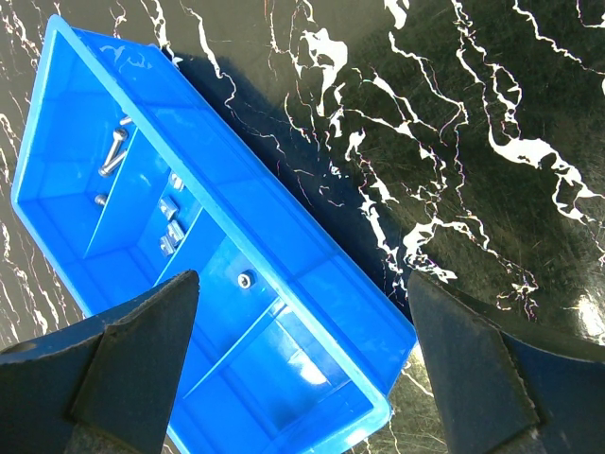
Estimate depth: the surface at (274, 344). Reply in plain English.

It's roughly 328 millimetres from the lens.

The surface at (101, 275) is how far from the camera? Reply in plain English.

The depth is 349 millimetres.

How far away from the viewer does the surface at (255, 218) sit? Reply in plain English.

Roughly 236 millimetres from the viewpoint.

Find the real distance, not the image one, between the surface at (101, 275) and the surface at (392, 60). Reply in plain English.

approx 313 millimetres

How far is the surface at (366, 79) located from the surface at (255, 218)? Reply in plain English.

Around 116 millimetres, point to point.

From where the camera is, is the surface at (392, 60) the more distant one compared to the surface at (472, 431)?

yes

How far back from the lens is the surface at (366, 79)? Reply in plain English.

Approximately 242 millimetres.

